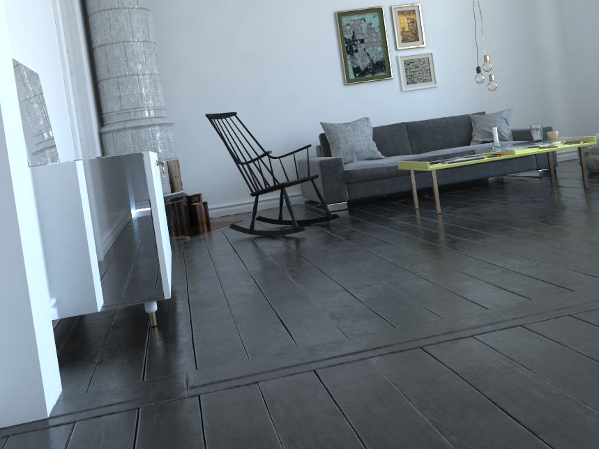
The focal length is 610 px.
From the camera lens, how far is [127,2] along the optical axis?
5.53 meters

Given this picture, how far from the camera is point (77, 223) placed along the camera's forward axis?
2.46 meters

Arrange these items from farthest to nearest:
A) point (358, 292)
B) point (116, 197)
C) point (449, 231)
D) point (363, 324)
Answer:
point (449, 231) → point (358, 292) → point (116, 197) → point (363, 324)

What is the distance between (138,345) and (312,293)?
80 cm

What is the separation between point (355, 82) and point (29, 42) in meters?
4.10

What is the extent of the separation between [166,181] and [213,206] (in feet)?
2.69

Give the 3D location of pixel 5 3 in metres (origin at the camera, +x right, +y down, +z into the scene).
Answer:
(-1.36, -1.02, 2.72)

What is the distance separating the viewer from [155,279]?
2544 mm

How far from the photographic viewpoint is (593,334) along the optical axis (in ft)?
6.14

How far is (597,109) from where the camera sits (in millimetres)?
6819

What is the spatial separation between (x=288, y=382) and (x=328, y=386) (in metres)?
0.13

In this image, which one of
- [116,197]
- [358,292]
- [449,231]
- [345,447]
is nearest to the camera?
[345,447]

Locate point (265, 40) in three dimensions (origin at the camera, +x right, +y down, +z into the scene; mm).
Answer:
(-368, -1970, 6425)

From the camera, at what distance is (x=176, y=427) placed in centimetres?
165

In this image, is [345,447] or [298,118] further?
[298,118]

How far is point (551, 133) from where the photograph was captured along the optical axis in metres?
4.99

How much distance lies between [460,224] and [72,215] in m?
2.51

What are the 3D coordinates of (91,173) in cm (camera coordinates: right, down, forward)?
(-84, -20, 245)

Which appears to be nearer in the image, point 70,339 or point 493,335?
point 493,335

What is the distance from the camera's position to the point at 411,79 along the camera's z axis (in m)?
6.80

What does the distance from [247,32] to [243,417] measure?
5384 mm

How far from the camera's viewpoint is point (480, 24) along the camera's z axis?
6899mm

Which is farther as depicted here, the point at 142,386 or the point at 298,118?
the point at 298,118
